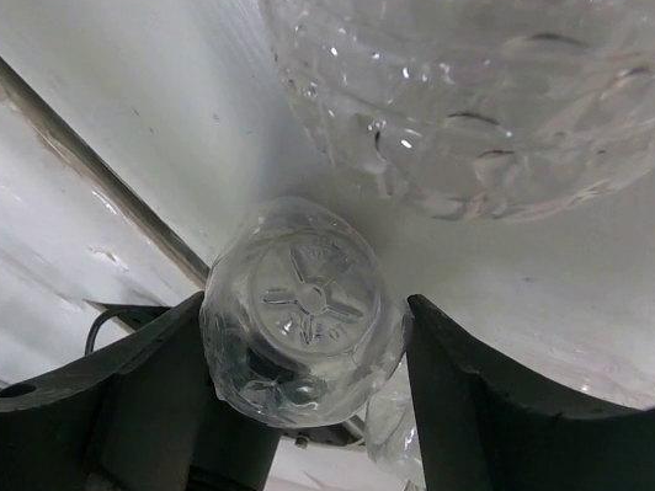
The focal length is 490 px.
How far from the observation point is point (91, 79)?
14.5cm

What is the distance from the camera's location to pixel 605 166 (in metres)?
0.113

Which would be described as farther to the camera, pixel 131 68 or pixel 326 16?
pixel 131 68

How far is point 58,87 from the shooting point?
0.498 feet

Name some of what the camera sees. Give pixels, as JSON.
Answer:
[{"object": "larger clear bottle", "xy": [478, 85]}]

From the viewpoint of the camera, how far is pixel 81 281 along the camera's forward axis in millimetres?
269

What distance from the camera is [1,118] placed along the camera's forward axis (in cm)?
16.6

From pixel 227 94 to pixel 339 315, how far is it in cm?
6.9

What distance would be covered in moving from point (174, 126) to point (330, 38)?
69 mm

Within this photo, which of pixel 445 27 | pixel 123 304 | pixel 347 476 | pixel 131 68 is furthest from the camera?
pixel 347 476

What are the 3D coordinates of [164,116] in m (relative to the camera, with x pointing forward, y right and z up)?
(0.149, -0.051, 0.040)

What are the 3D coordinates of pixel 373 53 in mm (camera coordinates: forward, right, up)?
(100, 10, 40)

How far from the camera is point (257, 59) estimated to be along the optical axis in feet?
0.400

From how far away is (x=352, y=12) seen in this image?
9.6 centimetres

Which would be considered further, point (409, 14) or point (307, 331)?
point (307, 331)

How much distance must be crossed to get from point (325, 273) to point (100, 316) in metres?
0.231

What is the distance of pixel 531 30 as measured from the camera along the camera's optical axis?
8.8cm

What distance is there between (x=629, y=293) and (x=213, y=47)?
0.481 ft
